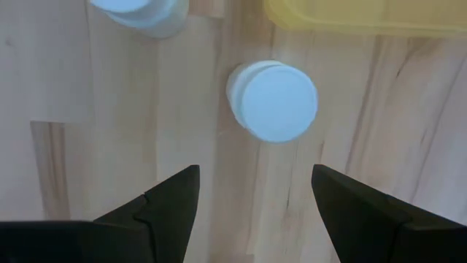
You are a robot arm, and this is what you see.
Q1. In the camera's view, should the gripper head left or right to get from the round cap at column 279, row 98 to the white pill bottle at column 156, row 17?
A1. Left.

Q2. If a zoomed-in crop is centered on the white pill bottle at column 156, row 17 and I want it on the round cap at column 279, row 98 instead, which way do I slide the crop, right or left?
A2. Right.

